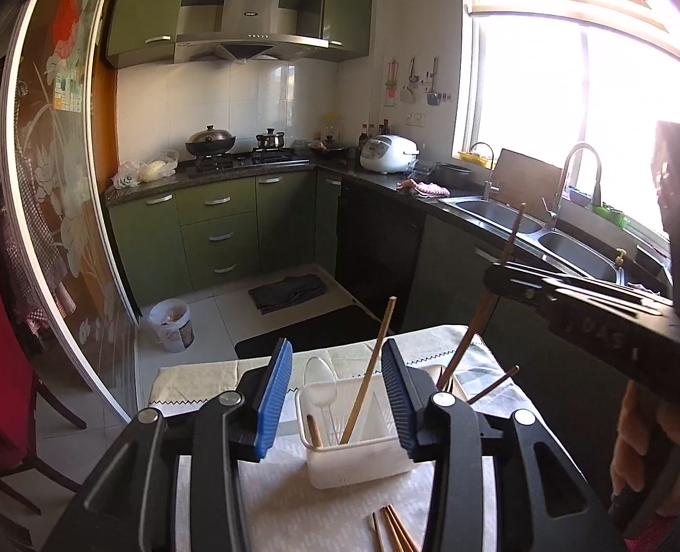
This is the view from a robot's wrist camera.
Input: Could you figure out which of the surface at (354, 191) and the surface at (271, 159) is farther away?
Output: The surface at (271, 159)
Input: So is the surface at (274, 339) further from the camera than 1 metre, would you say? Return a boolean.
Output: True
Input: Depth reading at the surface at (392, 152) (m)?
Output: 1.35 metres
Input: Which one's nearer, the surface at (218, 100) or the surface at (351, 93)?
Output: The surface at (218, 100)
